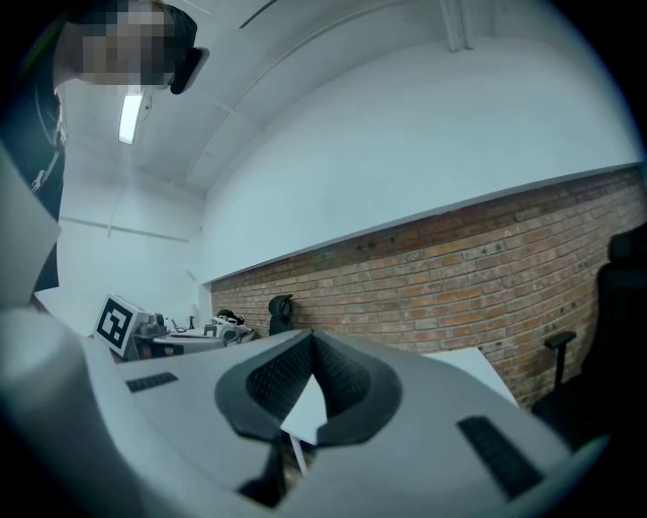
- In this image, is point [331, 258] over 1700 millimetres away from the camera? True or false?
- False
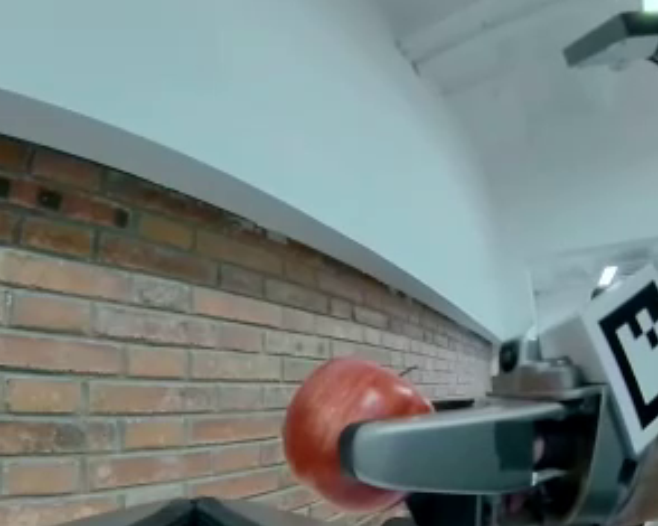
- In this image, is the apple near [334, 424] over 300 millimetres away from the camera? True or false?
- False
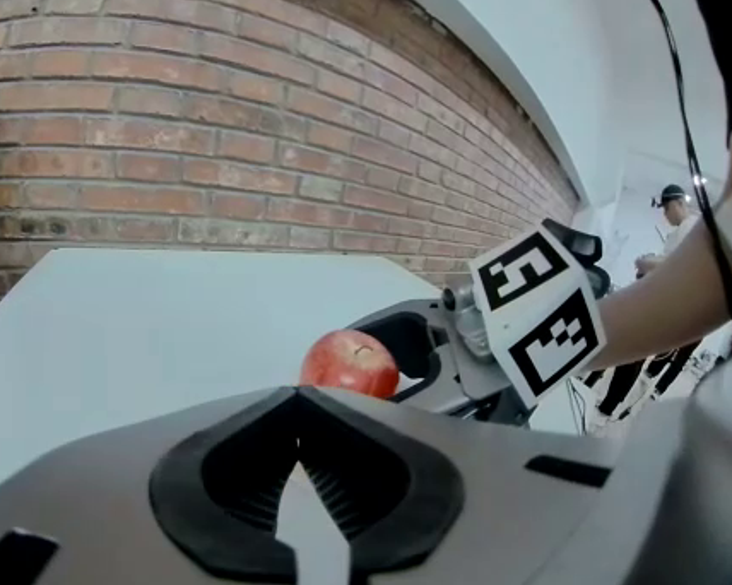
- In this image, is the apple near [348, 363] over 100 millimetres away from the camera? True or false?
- True
